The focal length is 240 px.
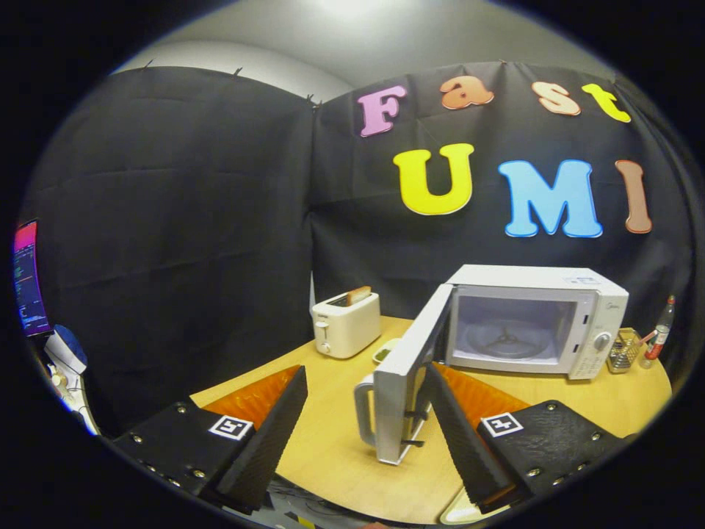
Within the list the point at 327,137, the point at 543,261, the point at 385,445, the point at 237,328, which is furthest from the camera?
the point at 327,137

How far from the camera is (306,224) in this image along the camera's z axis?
1.081 metres

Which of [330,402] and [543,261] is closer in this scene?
[330,402]

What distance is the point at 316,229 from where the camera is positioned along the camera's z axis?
1.104 metres

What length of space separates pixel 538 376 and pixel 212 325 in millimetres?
996

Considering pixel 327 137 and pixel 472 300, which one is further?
pixel 327 137

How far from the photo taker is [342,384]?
47.8 centimetres

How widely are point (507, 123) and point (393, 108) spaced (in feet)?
1.657

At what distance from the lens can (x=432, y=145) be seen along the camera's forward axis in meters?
0.785

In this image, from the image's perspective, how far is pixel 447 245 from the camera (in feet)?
2.628

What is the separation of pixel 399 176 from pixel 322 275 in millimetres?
604

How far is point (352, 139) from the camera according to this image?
3.230 ft

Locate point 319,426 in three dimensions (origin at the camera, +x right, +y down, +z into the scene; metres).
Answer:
(-0.066, 0.333, 0.337)

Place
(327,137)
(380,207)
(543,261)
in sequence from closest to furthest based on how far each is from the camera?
1. (543,261)
2. (380,207)
3. (327,137)

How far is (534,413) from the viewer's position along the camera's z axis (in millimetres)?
55

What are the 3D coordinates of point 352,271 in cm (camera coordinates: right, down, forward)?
(0.1, 3.4, 103.3)

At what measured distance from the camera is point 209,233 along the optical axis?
75.1cm

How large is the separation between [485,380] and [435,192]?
2.339ft

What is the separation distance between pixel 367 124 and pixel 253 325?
111.4 centimetres

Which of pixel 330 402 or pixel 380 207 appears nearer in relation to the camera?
pixel 330 402

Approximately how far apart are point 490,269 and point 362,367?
0.445m

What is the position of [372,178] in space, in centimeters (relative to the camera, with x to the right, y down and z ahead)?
(8.0, -41.4, 94.4)

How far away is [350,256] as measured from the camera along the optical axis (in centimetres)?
103.2
